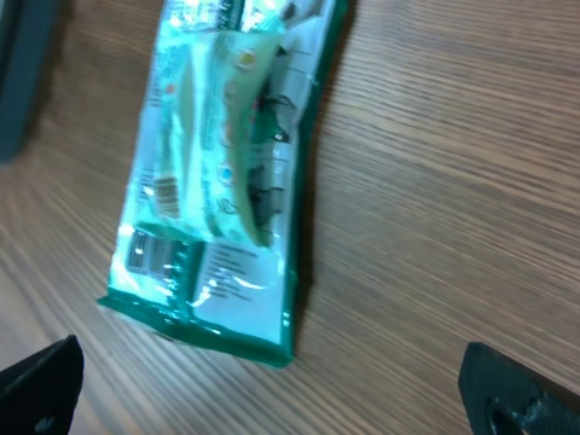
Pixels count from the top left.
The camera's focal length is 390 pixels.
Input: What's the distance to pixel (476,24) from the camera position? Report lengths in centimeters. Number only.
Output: 17.9
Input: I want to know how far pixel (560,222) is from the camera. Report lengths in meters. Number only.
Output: 0.161
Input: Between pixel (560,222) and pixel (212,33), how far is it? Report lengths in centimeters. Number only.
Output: 17.7
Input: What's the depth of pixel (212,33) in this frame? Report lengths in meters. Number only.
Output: 0.192
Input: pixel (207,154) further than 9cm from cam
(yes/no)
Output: Yes.
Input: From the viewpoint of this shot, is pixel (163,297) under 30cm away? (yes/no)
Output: Yes.
